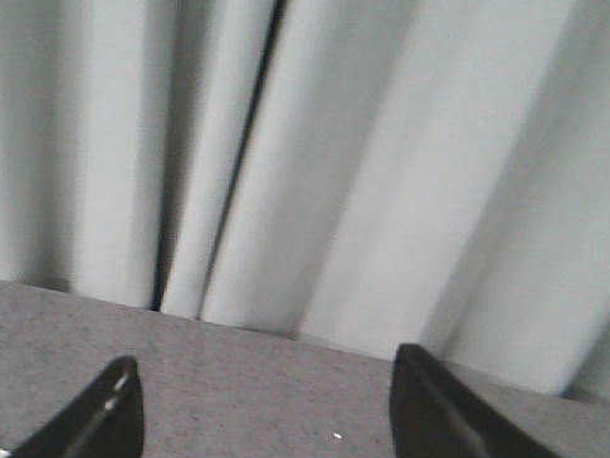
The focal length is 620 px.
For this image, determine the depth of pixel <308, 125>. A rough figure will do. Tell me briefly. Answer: From the viewpoint of this photo, pixel <308, 125> is 22 in away.
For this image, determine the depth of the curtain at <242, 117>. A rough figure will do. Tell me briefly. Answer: From the viewpoint of this photo, the curtain at <242, 117> is 21 in away.
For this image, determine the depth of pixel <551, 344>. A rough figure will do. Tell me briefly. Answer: From the viewpoint of this photo, pixel <551, 344> is 27 in away.
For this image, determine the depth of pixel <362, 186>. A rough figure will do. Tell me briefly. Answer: From the viewpoint of this photo, pixel <362, 186> is 24 in away.
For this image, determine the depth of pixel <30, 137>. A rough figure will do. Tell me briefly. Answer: From the viewpoint of this photo, pixel <30, 137> is 23 in away.
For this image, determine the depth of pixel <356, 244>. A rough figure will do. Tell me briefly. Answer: From the viewpoint of this photo, pixel <356, 244> is 25 in away.
